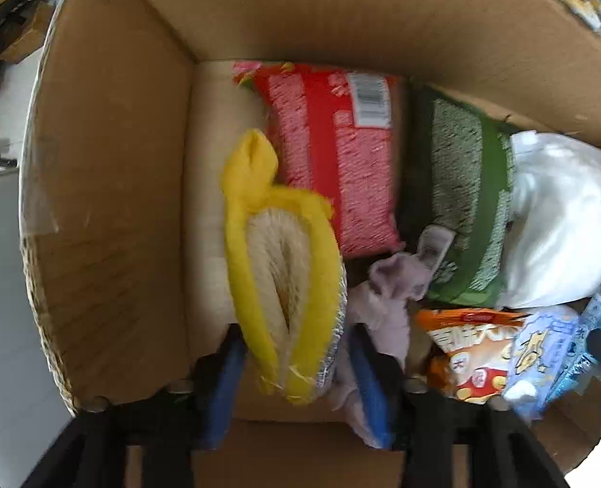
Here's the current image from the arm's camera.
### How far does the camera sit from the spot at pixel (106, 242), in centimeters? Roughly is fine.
9 cm

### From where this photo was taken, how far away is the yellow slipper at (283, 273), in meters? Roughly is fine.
0.09 m

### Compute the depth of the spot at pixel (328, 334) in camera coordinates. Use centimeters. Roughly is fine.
8 cm

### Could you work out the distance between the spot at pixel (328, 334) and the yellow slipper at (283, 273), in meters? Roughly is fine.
0.02 m

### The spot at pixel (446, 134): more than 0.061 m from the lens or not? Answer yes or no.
yes

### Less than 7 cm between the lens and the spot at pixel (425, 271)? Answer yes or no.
no

